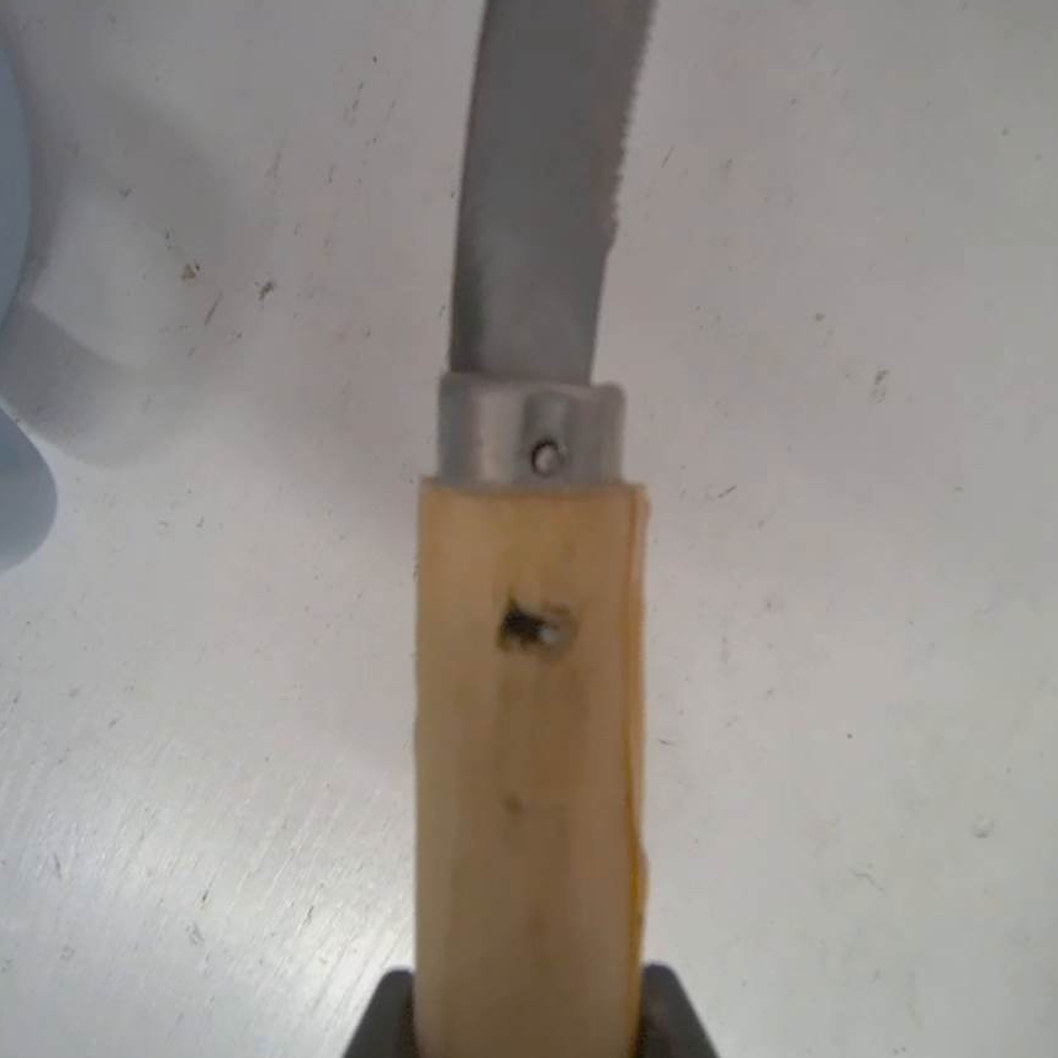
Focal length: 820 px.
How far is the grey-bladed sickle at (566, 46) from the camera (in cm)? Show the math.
Physical size ≈ 1.3 cm
Edges: (482, 28), (640, 63)
Size in the image = √((640 - 482)² + (63 - 28)²) = 162 px
Distance from the camera = focal length × physical size / size in the image = 820 × 1.3 / 162 = 6.6 cm
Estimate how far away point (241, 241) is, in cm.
16.3
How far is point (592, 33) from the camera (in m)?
0.064
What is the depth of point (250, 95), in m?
0.161
